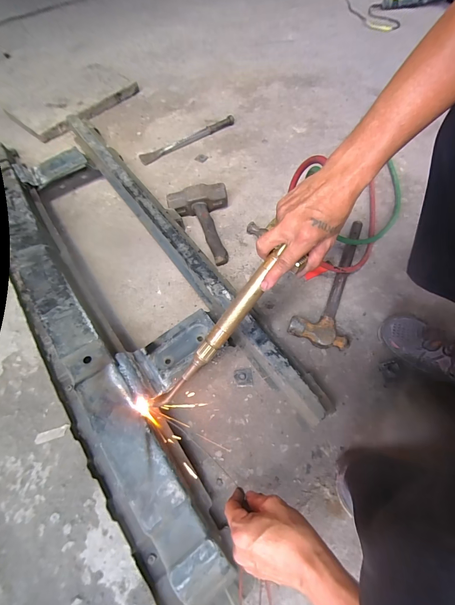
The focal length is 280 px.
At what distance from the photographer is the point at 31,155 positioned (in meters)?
0.987

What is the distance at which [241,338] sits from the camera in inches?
20.80

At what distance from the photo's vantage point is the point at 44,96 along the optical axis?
109.7 cm

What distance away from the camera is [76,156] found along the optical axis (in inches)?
31.80

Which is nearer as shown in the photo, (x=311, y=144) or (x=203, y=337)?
(x=203, y=337)

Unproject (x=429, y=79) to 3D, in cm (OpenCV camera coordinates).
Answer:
(19.4, -21.3, 26.4)

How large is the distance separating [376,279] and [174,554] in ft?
2.066

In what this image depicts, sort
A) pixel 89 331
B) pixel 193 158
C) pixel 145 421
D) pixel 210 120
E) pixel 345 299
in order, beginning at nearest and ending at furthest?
pixel 145 421, pixel 89 331, pixel 345 299, pixel 193 158, pixel 210 120

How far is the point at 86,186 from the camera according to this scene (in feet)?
2.850

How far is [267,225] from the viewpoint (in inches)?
28.79

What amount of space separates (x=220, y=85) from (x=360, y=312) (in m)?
1.080

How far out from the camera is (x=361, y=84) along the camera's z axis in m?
1.081

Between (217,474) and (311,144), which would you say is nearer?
(217,474)

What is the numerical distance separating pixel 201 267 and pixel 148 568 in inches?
19.31

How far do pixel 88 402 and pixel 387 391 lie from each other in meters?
0.516

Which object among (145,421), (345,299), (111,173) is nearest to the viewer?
(145,421)

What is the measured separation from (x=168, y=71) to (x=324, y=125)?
726 mm

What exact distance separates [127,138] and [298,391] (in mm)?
1005

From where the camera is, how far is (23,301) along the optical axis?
0.576 m

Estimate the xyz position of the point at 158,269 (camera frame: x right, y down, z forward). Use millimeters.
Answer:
(-170, -80, 701)

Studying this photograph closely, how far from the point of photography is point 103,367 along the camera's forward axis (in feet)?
1.541

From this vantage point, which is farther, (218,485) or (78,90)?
(78,90)

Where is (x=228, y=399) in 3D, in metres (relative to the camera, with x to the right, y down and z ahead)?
(0.003, 0.186, 0.527)
